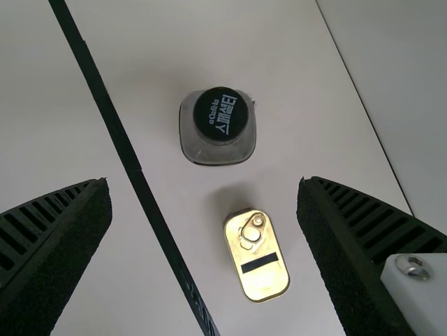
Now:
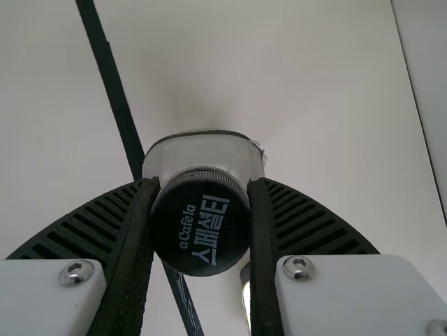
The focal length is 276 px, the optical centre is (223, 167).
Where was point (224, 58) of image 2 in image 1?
[184, 45]
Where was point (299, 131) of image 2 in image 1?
[254, 97]
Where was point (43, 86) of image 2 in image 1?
[31, 84]
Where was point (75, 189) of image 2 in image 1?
[66, 170]
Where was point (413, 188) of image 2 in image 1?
[355, 133]
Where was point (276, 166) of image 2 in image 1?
hidden
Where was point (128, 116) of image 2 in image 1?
[108, 101]
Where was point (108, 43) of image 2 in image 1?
[84, 41]
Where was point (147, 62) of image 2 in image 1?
[120, 55]
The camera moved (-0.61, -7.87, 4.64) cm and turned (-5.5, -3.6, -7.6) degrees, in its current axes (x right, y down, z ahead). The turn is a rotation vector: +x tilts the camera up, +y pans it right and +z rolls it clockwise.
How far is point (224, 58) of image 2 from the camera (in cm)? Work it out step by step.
Match in image 1: (184, 45)
Lens distortion: small
With the camera's turn undone = (184, 45) rotated by (5.5, 3.6, 7.6) degrees = (219, 9)
Parallax in y = 9 - 58 = -49 px
Pixels from centre = 9 - 167 = -158 px
Depth = (focal length · move down - pixels from centre · move ahead) / parallax = (276 · (-7.87) - (-158) · 4.64) / (-49) = (-2172.12 - (-733.12)) / (-49) = -1439 / (-49) = 29.4 cm
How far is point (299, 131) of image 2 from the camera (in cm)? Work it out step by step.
Match in image 1: (254, 97)
Lens distortion: small
With the camera's turn undone = (254, 97) rotated by (5.5, 3.6, 7.6) degrees = (284, 73)
Parallax in y = 73 - 131 = -58 px
Pixels from centre = 73 - 167 = -94 px
Depth = (focal length · move down - pixels from centre · move ahead) / parallax = (276 · (-7.87) - (-94) · 4.64) / (-58) = (-2172.12 - (-436.16)) / (-58) = -1735.96 / (-58) = 29.9 cm
